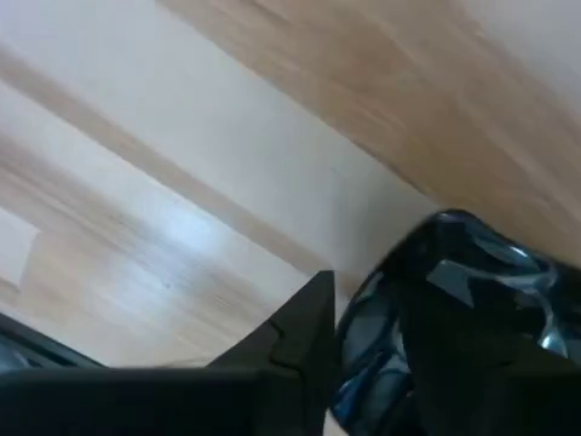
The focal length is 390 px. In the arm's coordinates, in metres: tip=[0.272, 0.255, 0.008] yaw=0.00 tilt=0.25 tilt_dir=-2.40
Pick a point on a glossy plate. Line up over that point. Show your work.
Glossy plate: pixel (493, 308)
Going straight down, the gripper lands at: (370, 288)
Offset right in the picture ≈ 0.033 m
Offset up in the picture ≈ -0.001 m
Picture right, in the arm's axes = (cos(yaw), sin(yaw)) = (cos(0.00), sin(0.00)) = (1.000, 0.000)
Picture up, in the arm's axes = (-sin(yaw), cos(yaw)) = (0.000, 1.000)
Move = offset right × picture right + offset up × picture up = 0.033 × (1.000, 0.000) + (-0.001) × (0.000, 1.000) = (0.033, -0.001) m
New position = tip + move = (0.272, 0.255) + (0.033, -0.001) = (0.305, 0.254) m
Length of the move = √(0.033² + (-0.001)²) = 0.033 m
Lined up before the move (within 0.02 m)? 0.033 ≥ 0.02, so no
